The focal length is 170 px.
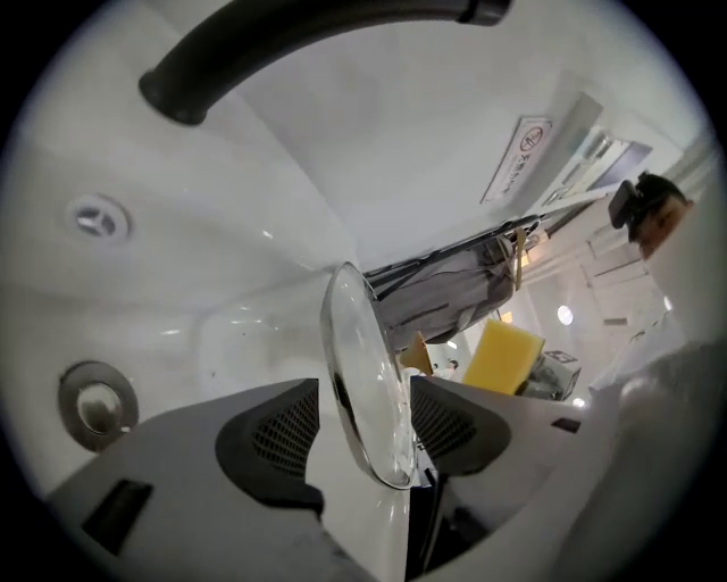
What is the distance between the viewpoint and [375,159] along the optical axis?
0.197 meters

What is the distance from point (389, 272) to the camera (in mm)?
540

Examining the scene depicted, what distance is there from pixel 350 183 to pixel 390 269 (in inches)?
13.57

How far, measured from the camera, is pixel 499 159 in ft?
0.794

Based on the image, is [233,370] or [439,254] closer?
[233,370]

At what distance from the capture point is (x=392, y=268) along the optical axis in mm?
537

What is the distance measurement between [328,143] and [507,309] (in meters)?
5.600

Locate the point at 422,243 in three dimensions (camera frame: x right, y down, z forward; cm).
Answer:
(17.7, -13.8, 48.7)

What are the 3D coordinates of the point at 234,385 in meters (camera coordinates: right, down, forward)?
(-0.114, 0.085, 0.122)

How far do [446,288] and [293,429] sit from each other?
68.2 centimetres

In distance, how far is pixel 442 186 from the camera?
11.23 inches

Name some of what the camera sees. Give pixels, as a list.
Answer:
- round clear glass pot lid (364, 388)

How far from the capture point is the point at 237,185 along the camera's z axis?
0.302 ft

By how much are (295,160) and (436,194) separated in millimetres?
268

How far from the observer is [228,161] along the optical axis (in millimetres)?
84

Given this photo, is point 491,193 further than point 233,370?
Yes

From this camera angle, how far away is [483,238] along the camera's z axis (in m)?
0.534
